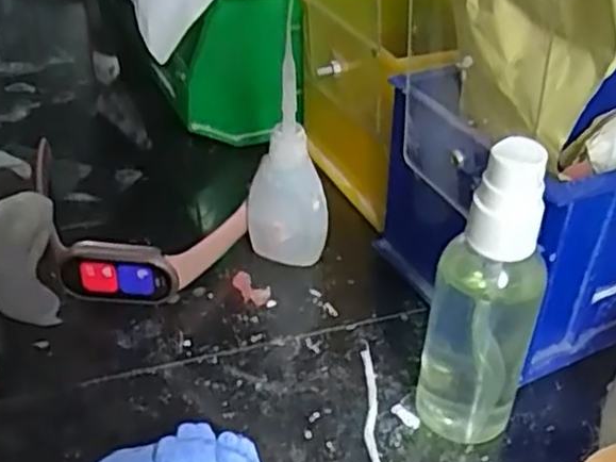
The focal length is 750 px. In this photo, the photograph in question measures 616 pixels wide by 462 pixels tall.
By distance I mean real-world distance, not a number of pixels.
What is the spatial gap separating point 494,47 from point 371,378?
12.9 cm

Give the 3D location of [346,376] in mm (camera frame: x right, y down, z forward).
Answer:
(15, 56, 287)

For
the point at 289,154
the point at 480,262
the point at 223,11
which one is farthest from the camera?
the point at 223,11

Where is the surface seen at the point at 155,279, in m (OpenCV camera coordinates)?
(-0.062, 0.020, 0.309)

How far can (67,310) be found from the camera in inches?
12.22

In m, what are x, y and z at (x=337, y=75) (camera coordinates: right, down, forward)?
(0.015, -0.075, 0.362)

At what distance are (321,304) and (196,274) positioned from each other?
0.181ft

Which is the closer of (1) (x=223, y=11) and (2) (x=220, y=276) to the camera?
(2) (x=220, y=276)

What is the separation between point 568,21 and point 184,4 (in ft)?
0.459

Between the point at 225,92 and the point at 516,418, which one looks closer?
the point at 516,418

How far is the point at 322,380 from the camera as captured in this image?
0.935ft

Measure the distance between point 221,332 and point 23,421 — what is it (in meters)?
0.078

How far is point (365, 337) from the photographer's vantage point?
0.993 ft

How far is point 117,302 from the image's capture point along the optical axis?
31.3cm

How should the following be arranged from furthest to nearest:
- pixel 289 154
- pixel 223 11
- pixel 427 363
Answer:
pixel 223 11 > pixel 289 154 > pixel 427 363

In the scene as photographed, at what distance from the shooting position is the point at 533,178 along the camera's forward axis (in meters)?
0.207

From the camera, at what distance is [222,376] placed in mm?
287

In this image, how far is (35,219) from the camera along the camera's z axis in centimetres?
32.0

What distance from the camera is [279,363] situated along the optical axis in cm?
29.3

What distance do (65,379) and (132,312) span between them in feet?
0.121

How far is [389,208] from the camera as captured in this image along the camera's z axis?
0.336 metres

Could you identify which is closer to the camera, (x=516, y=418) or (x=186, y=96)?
(x=516, y=418)

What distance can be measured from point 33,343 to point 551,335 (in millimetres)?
203
